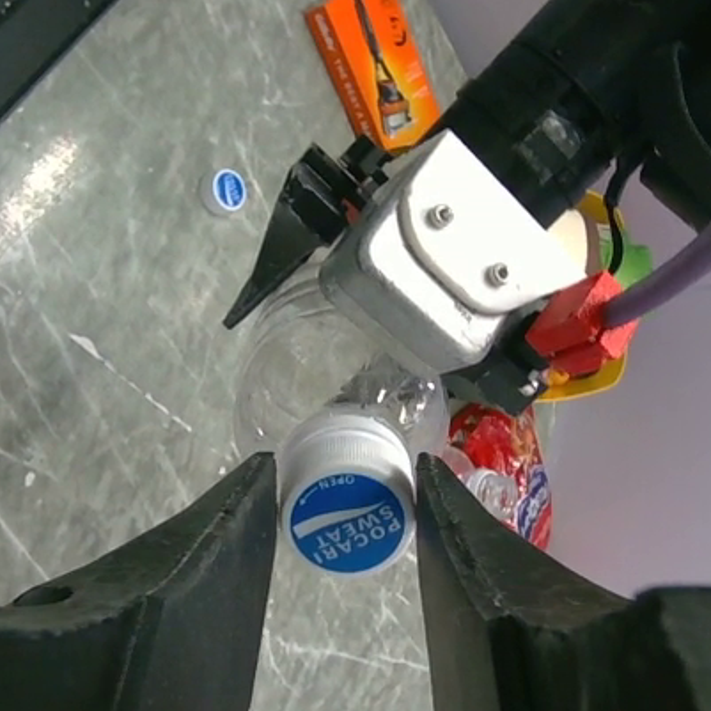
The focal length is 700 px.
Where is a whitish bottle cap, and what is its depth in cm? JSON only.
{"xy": [344, 465], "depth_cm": 14.4}
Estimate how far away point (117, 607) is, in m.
0.07
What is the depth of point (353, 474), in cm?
14.4
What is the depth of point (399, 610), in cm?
69.1
